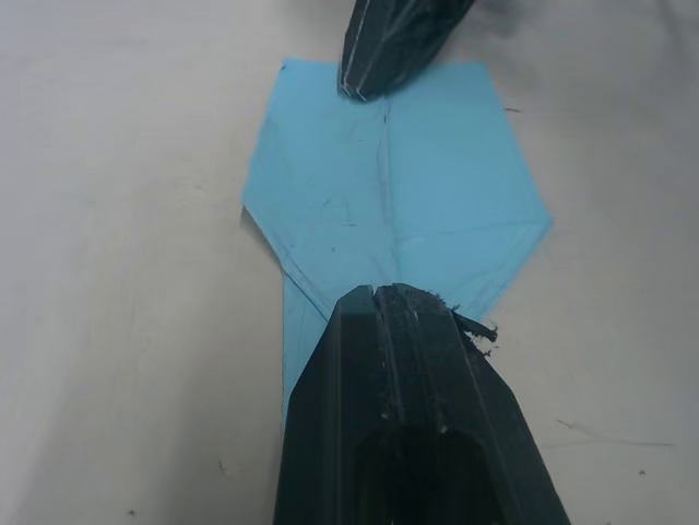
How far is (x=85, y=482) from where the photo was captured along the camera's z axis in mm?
82

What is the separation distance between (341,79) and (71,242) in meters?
0.088

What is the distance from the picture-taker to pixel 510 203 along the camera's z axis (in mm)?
116

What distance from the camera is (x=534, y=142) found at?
136 millimetres

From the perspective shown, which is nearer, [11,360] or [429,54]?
[11,360]

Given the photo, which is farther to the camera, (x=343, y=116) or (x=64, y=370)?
(x=343, y=116)

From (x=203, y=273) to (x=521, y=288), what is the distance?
7.9 cm

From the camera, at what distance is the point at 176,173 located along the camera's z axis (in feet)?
0.400

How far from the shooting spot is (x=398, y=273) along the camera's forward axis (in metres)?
0.103

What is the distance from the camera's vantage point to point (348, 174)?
119 millimetres

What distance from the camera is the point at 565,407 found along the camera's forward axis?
0.093m

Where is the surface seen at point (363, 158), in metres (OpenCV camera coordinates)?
(0.004, -0.029, 0.122)

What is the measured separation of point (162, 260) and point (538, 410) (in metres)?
0.095

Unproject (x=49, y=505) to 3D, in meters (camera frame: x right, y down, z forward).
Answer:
(-0.056, 0.046, 0.079)

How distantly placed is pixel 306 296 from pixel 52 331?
5.9 centimetres

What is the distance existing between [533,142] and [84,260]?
0.440ft

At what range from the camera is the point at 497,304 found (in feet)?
0.335

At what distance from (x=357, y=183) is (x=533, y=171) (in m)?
0.054

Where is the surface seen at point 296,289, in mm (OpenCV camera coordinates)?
(-12, 7, 101)

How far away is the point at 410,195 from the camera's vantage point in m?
0.117
